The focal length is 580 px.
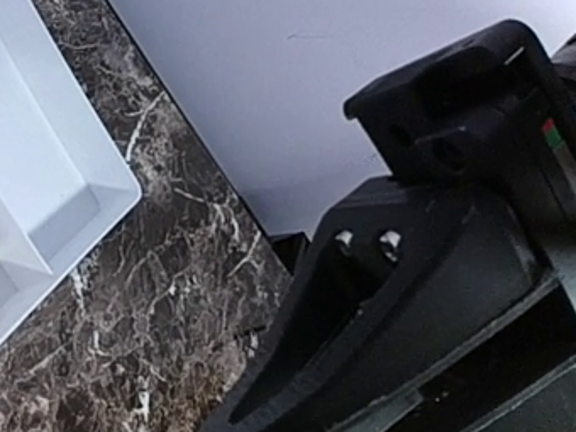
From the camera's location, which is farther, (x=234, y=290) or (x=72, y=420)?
(x=234, y=290)

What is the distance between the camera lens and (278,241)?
26.25 inches

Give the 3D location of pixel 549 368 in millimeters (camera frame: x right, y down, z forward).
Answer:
(51, 30, 103)

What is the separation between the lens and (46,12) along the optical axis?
391mm

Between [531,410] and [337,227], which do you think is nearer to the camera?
[531,410]

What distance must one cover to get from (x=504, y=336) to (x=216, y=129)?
1.723 feet

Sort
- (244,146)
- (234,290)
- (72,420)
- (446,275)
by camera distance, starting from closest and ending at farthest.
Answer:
(446,275) → (72,420) → (234,290) → (244,146)

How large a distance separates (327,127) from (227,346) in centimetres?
25.0

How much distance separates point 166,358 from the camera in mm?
392

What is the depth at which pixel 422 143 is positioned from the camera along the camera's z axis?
0.110 meters

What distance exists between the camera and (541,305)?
10.5 centimetres

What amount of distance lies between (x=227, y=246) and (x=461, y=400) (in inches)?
16.46

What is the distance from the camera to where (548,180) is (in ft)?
0.330

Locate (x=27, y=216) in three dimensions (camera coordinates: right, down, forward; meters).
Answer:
(-0.151, 0.002, 0.316)

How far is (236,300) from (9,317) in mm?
262

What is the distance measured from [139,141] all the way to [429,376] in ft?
1.267

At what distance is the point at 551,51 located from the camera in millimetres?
513

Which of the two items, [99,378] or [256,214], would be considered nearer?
[99,378]

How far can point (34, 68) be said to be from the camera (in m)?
0.341

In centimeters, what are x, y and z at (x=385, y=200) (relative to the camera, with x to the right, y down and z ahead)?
(2.2, -0.3, 13.0)

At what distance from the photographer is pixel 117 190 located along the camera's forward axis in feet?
1.207

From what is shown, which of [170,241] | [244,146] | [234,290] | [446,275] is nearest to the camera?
[446,275]

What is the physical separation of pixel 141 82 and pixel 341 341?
0.422 m
